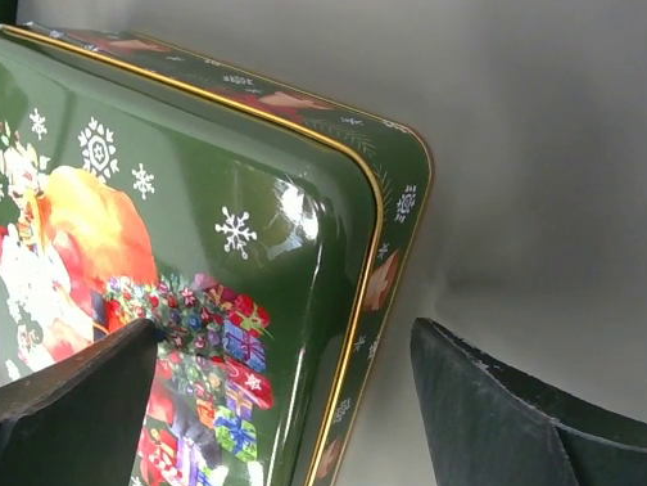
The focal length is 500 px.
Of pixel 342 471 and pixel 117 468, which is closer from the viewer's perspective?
pixel 117 468

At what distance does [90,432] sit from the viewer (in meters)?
0.10

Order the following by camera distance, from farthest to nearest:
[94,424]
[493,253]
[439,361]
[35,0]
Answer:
[35,0] > [493,253] > [439,361] > [94,424]

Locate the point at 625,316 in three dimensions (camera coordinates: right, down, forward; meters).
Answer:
(0.075, 0.018, 0.127)

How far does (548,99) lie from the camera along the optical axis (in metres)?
0.13

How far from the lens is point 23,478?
72 mm

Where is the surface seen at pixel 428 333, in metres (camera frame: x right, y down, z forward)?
(0.027, 0.024, 0.133)

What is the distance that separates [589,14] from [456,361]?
8.3 centimetres

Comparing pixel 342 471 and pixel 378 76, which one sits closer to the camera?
pixel 378 76

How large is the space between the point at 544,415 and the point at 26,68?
0.535ft

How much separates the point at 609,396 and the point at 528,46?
0.301 ft

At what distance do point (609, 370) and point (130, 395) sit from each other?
123 millimetres

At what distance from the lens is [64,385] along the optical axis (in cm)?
8.9

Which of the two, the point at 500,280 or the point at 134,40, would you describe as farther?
the point at 134,40

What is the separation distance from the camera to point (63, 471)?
0.09m

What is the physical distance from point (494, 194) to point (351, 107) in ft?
0.17

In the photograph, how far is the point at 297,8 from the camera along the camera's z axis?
0.536 ft

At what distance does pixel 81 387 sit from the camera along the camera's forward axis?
0.09 meters

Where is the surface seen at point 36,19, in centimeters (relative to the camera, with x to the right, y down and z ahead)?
(-15.6, -12.2, 26.7)

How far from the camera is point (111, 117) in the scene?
13.0cm

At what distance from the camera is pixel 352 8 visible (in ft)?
0.50

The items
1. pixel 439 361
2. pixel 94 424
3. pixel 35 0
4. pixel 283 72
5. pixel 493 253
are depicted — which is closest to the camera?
pixel 94 424

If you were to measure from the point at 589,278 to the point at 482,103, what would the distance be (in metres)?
0.05
